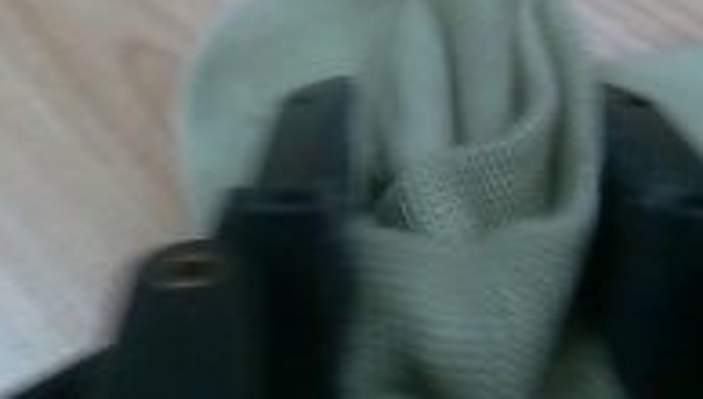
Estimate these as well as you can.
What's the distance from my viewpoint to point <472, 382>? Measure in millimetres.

around 85 millimetres

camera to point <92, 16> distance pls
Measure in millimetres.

around 126 millimetres

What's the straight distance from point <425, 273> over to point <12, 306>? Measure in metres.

around 0.060 metres

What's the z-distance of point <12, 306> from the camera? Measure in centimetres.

around 11.2 centimetres

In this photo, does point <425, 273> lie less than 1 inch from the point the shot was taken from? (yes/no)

no

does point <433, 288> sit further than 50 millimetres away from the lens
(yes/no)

yes

